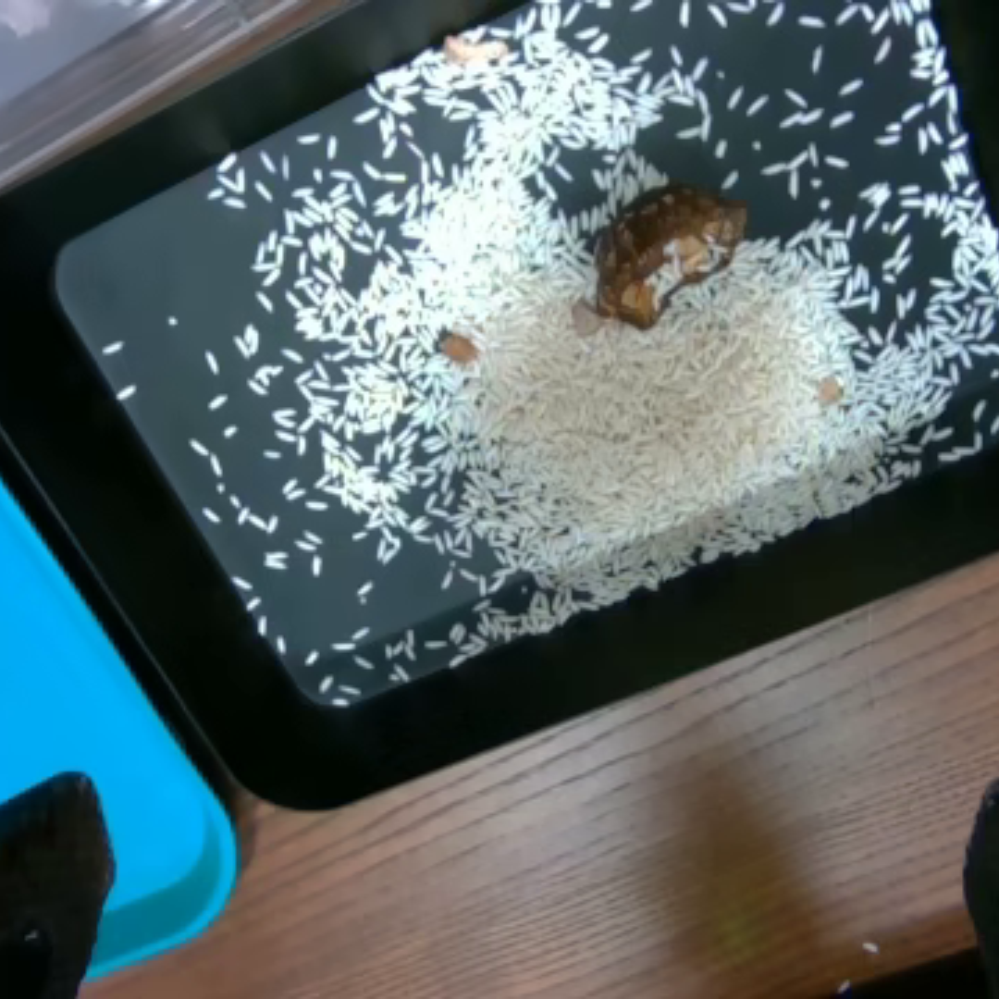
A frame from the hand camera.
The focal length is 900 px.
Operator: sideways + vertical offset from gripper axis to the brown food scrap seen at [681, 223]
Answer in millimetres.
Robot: right 36, then up 39
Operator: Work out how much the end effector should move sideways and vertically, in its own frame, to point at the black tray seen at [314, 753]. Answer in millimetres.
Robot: left 71, then down 123
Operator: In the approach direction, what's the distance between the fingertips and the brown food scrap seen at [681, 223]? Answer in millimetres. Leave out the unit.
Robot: 166
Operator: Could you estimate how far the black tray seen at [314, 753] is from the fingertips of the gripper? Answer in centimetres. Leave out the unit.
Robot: 20.9
